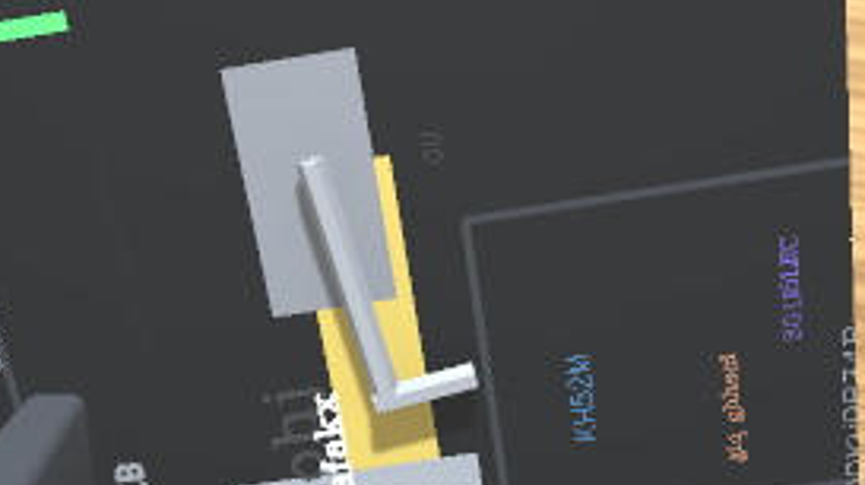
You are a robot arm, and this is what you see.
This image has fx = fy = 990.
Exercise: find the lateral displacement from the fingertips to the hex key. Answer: 0.015 metres to the left
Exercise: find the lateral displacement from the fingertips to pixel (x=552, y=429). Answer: 0.019 metres to the right
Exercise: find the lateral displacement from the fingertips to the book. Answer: 0.054 metres to the left
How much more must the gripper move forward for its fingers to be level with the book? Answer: 0.058 metres
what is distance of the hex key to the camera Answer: 0.165 metres
